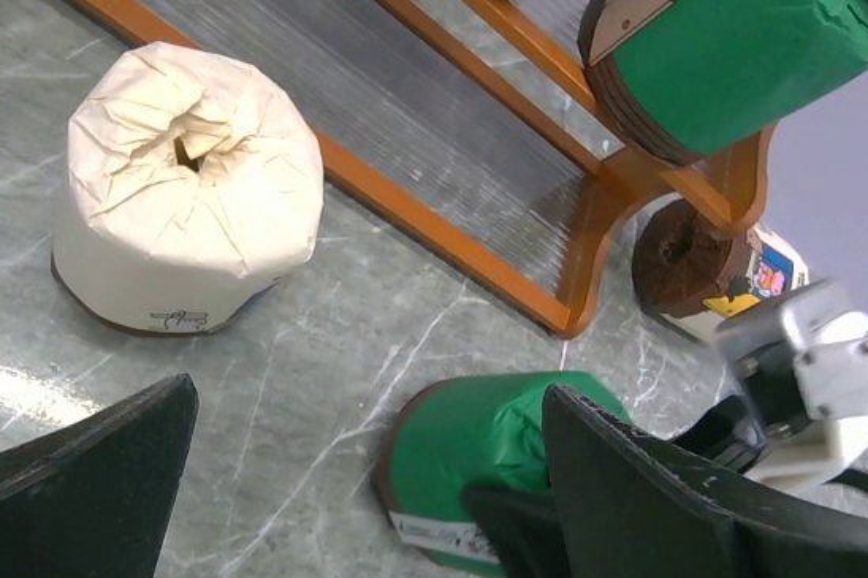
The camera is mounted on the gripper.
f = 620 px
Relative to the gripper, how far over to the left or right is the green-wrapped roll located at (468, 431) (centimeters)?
4.3 centimeters to the right
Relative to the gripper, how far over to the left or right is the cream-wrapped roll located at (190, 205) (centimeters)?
7.9 centimeters to the left
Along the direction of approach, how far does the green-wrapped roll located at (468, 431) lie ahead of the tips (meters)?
0.070 meters
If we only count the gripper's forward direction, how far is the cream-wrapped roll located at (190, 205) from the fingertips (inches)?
4.7 inches
